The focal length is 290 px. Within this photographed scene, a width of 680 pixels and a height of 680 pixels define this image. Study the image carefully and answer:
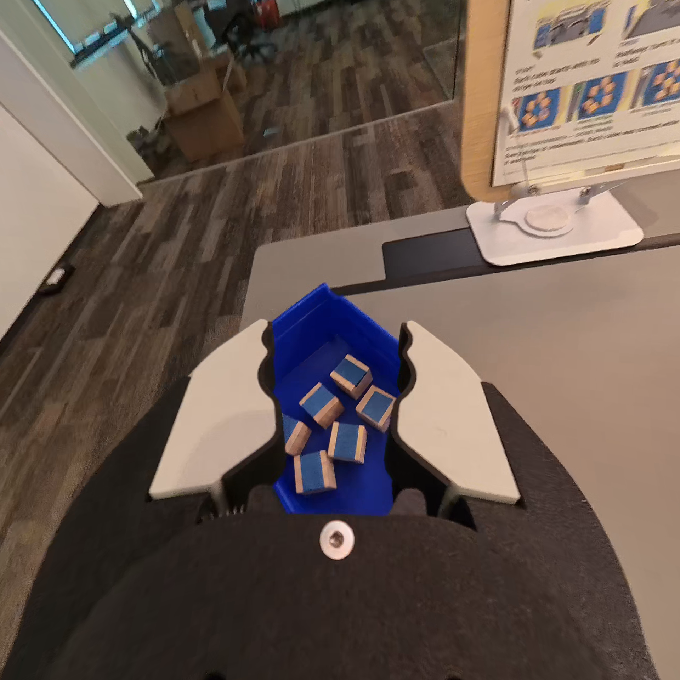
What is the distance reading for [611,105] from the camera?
11.71 inches

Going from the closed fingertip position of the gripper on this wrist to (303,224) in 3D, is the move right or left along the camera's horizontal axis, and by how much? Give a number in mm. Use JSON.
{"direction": "left", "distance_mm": 237}

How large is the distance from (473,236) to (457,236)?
0.089 ft

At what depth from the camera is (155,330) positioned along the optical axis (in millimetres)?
1643

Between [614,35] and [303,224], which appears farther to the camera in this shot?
[303,224]

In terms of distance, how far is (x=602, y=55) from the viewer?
277 millimetres

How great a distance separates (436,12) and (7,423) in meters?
5.65

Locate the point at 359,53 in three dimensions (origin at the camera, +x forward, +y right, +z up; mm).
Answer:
(3356, 231, 3372)

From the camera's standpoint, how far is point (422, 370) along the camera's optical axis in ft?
0.31

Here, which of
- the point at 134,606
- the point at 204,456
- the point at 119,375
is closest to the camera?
the point at 134,606

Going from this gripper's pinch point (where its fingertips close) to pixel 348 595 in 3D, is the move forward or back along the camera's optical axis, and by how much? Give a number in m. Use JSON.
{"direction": "back", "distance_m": 0.101}

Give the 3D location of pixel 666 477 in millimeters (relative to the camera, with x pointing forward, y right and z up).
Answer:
(288, 330, -139)

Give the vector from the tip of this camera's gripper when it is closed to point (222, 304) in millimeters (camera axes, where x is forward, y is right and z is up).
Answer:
(1488, -671, 198)

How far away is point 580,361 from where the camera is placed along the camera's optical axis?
14.29 inches

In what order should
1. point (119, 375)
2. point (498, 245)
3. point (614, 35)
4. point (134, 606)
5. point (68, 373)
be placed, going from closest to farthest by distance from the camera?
point (134, 606), point (614, 35), point (498, 245), point (119, 375), point (68, 373)

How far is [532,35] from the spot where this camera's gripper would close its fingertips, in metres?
0.36

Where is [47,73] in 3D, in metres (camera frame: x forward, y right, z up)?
(2.082, -2.131, 1.947)

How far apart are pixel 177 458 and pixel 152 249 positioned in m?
2.56

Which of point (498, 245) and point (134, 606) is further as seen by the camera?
point (498, 245)

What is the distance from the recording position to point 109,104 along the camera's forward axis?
2.78m

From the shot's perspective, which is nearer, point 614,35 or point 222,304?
point 614,35

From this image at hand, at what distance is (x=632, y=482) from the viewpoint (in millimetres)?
292

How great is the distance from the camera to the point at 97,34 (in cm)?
291.5

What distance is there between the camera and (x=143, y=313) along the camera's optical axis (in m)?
1.75

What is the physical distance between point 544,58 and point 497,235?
243mm

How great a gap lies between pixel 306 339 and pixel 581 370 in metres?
0.36

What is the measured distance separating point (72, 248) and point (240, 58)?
377.6cm
